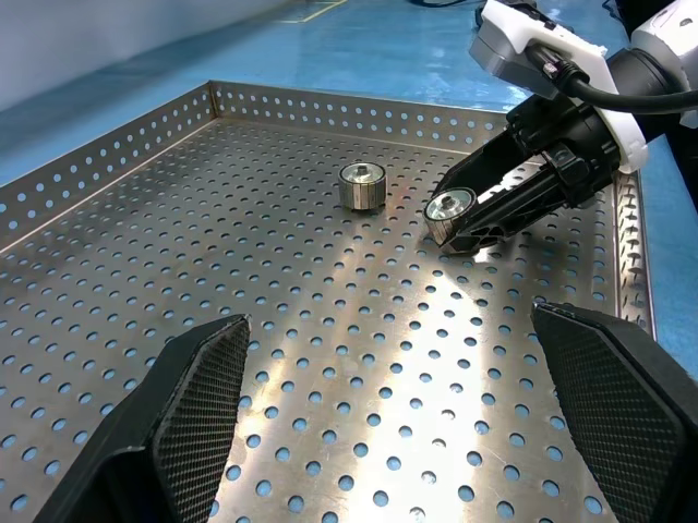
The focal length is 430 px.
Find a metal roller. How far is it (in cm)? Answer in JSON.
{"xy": [362, 180], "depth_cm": 30.0}
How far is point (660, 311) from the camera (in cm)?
23.9
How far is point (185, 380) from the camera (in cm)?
7.1
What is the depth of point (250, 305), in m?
0.25
